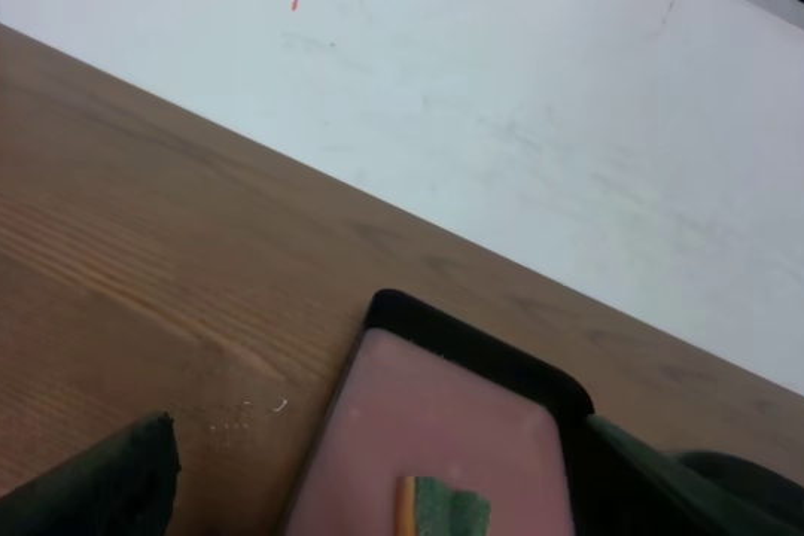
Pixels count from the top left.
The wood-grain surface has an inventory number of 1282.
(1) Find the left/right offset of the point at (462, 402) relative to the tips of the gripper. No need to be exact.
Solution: Best guess: 64 millimeters right.
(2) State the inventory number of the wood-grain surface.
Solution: 1282
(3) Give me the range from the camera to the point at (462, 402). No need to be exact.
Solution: Looks like 362 millimeters.
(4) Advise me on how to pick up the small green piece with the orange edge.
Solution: Grip it gently by its sides, as it may be soft and easily squashed.
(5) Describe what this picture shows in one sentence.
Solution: A black-rimmed tray with a pink surface and a small green and orange piece on it sits on a brown wood-grain surface beside a marked white area, with dark gripper fingers at the lower edges.
